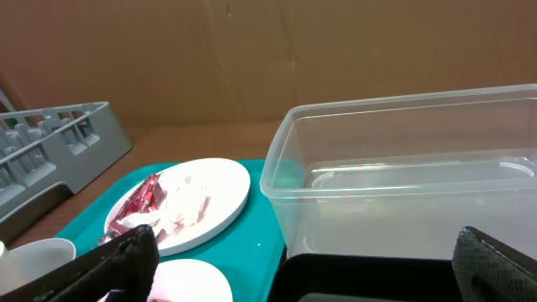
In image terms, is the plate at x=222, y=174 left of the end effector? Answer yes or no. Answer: yes
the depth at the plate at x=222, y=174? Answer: 47.1 cm
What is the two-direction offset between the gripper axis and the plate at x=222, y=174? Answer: left: 12.5 cm and down: 18.7 cm
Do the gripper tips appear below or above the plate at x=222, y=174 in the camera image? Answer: below
